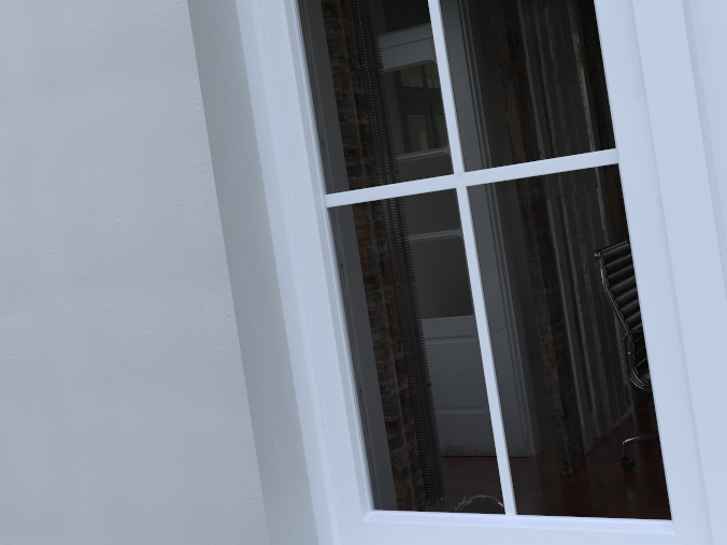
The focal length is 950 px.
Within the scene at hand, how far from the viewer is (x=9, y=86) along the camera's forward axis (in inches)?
87.7

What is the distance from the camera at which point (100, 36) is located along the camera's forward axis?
6.74 feet

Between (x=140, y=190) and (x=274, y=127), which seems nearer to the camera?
(x=274, y=127)

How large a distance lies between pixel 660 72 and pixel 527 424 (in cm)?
373

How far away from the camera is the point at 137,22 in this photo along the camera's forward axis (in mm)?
1993

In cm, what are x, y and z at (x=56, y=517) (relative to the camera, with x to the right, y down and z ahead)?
(-72, 57, 234)

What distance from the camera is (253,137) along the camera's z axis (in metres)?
1.69

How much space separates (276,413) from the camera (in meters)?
1.68

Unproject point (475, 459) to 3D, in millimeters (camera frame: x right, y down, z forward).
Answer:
(581, 960, 4965)

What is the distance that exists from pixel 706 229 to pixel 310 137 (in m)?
0.70

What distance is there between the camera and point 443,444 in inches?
201

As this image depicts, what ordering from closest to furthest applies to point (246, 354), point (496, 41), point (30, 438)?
point (246, 354) → point (30, 438) → point (496, 41)

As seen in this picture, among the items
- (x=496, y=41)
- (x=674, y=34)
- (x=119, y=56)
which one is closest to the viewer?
(x=674, y=34)

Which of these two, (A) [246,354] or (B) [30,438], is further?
(B) [30,438]

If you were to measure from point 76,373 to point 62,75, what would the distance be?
26.4 inches

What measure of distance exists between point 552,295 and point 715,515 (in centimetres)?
312

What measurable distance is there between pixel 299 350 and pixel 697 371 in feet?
2.28

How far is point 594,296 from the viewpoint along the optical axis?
5.05 metres

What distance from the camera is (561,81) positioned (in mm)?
4967

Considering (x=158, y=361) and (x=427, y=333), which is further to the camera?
(x=427, y=333)

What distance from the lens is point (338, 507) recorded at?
1735mm

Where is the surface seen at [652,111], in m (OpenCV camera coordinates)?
(0.41, -0.23, 1.32)

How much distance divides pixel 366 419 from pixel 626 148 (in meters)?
2.04
